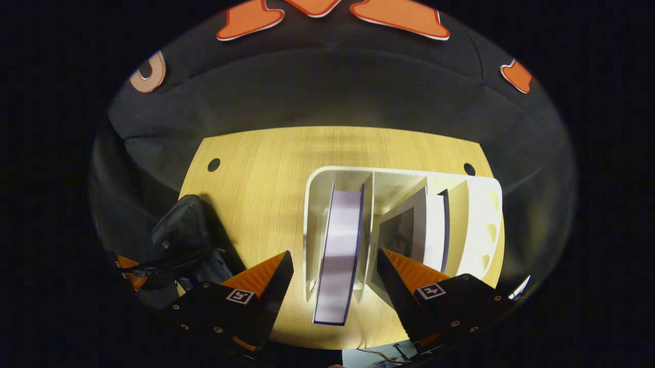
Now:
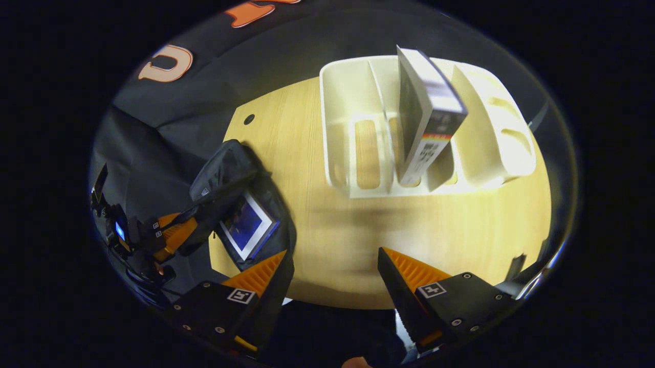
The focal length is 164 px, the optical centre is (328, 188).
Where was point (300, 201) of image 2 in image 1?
hidden
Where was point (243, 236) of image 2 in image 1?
hidden
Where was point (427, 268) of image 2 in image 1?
on the gripper
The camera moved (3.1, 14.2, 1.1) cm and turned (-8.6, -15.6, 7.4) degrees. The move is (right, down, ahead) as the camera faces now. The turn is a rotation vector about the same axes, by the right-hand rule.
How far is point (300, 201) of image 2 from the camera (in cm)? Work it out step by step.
Same point in image 1: hidden, so can't triangulate
Estimated depth ≈ 37.8 cm
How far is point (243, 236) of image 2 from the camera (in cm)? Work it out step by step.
Same point in image 1: hidden, so can't triangulate
Estimated depth ≈ 36.3 cm
